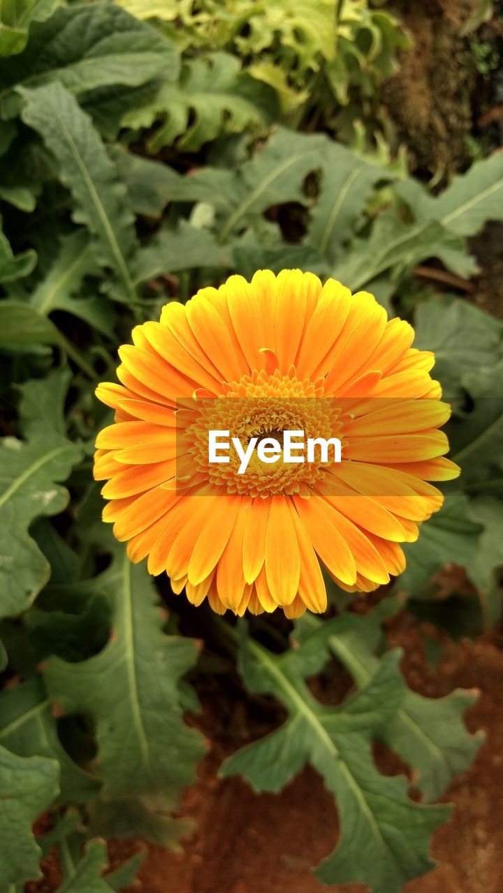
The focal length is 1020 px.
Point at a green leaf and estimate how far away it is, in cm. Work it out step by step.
Position in the image: (133, 693)
Edges: (121, 554), (144, 793)
Apparent size = √((144 - 121)² + (793 - 554)²) = 240 px
Real size ≈ 8.2 cm
Depth = focal length · real size / apparent size = 1020 · 8.2 / 240 = 34.9 cm
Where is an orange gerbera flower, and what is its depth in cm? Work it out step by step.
Position in the image: (264, 395)
Edges: (103, 513), (436, 382)
Apparent size = √((436 - 103)² + (513 - 382)²) = 358 px
Real size ≈ 9.2 cm
Depth = focal length · real size / apparent size = 1020 · 9.2 / 358 = 26.2 cm
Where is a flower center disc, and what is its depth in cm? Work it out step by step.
Position in the image: (261, 423)
Edges: (181, 465), (338, 407)
Apparent size = √((338 - 181)² + (465 - 407)²) = 167 px
Real size ≈ 4.4 cm
Depth = focal length · real size / apparent size = 1020 · 4.4 / 167 = 26.9 cm
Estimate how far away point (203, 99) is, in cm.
42.6
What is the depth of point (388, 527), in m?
0.255
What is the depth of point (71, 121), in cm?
36.5
